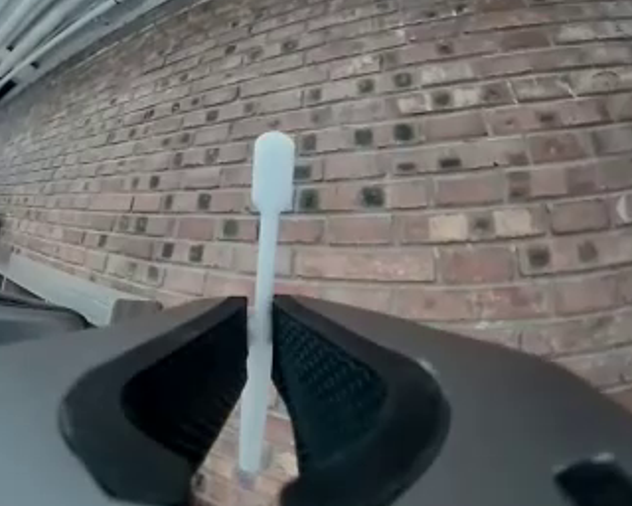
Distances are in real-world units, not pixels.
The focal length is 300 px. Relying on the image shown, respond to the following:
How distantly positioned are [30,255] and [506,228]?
142.3 centimetres

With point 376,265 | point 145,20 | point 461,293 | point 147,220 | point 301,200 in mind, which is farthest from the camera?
point 145,20

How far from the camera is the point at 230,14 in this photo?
0.720m

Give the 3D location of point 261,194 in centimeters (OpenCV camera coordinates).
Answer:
(-2.1, -2.2, 11.3)

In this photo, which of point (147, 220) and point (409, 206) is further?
point (147, 220)

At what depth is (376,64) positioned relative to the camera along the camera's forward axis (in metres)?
0.543

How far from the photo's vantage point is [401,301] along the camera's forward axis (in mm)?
486

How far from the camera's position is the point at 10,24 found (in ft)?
2.547

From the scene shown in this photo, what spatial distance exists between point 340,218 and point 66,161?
1101mm

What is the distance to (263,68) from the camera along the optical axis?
0.636m

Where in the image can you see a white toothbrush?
[263,242]

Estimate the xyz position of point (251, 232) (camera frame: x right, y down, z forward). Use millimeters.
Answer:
(-124, -38, 583)

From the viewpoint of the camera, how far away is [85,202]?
788mm

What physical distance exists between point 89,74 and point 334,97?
1.284m

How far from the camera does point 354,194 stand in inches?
20.85

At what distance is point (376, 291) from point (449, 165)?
239 mm

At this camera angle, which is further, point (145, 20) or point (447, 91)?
point (145, 20)

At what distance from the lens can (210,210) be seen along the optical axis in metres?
0.622
